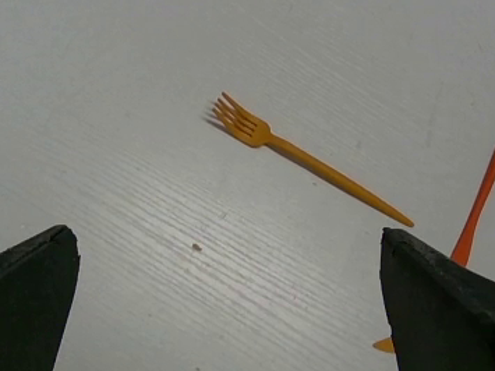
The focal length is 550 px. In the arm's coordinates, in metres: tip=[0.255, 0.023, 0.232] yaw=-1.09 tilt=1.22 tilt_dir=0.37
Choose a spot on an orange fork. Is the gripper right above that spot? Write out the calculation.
Orange fork: pixel (306, 159)
Going straight down, the gripper lands at: (139, 309)
Error right in the picture: about 0.116 m
Error up in the picture: about 0.113 m
Picture right, in the arm's axes = (cos(yaw), sin(yaw)) = (cos(-1.09), sin(-1.09)) = (0.462, -0.887)
Picture up, in the arm's axes = (-sin(yaw), cos(yaw)) = (0.887, 0.462)
Move = error right * picture right + error up * picture up = 0.116 * (0.462, -0.887) + 0.113 * (0.887, 0.462) = (0.154, -0.051) m
Target = tip + move = (0.255, 0.023) + (0.154, -0.051) = (0.409, -0.028) m
Length of the move = sqrt(0.154^2 + (-0.051)^2) = 0.162 m
Lined up (within 0.02 m)? 0.162 >= 0.02, so no
